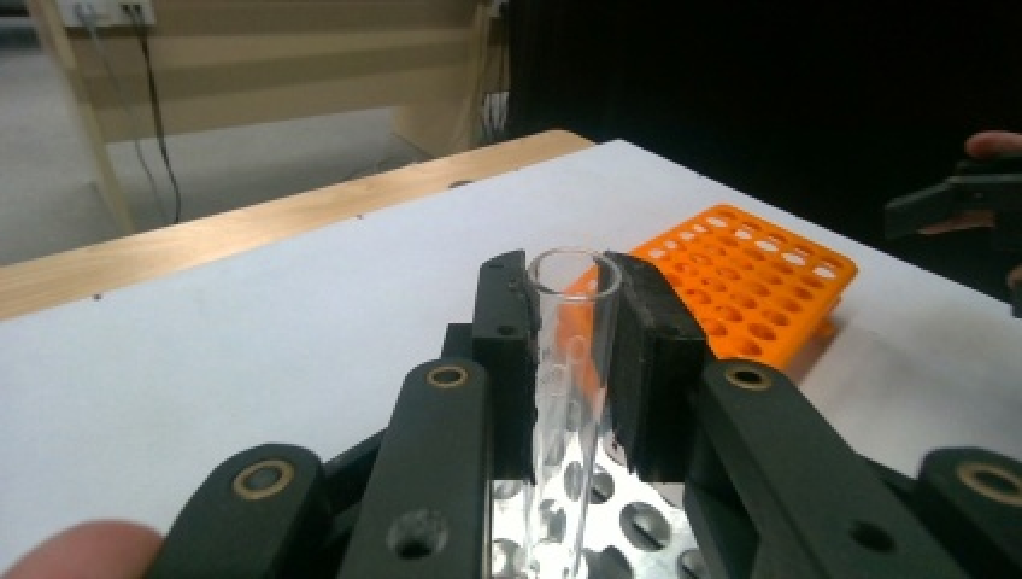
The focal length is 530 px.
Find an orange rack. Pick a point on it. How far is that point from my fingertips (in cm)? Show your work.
Where the fingertips would meet: pixel (557, 298), depth ≈ 11.2 cm
Orange rack: pixel (758, 281), depth ≈ 36.9 cm
Ahead = object depth - fingertip depth = 36.9 - 11.2 = 25.7 cm
Right of the fingertips ≈ 16.5 cm
Down from the fingertips ≈ -0.8 cm
Distance = √(ahead² + right² + down²) = √(25.7² + 16.5² + (-0.8)²) = 30.6 cm
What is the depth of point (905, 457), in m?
0.318
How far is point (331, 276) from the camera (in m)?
0.398
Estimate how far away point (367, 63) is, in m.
1.629
